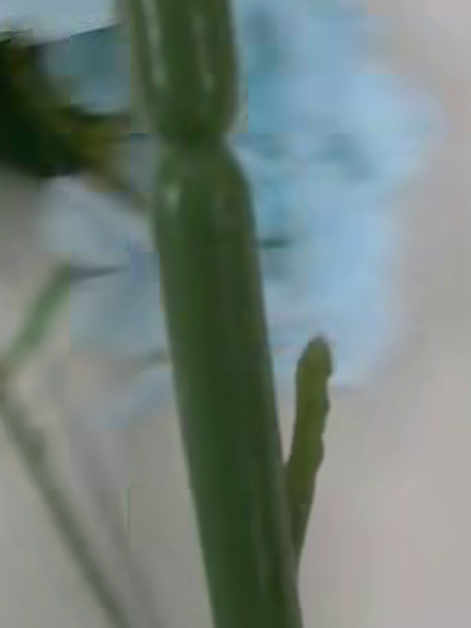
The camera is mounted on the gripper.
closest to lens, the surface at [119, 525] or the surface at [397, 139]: the surface at [397, 139]
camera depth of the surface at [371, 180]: 23.8cm
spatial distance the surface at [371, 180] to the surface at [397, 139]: 1.5cm
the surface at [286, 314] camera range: 24.4cm
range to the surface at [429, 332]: 24.2cm
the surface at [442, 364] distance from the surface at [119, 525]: 13.7cm
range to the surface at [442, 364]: 24.2cm
